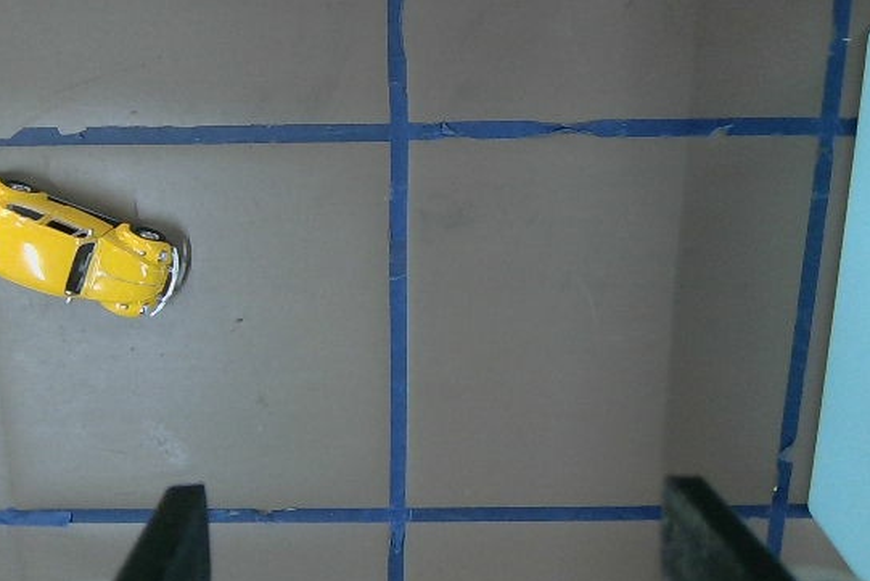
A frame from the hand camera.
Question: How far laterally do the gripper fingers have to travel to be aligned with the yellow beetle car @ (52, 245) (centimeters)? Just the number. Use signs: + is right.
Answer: -18.2

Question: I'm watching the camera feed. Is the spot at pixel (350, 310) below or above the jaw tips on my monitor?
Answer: above

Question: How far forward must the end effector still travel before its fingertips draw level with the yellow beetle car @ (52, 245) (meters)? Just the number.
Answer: 0.235

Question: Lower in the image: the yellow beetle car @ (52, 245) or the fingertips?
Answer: the fingertips

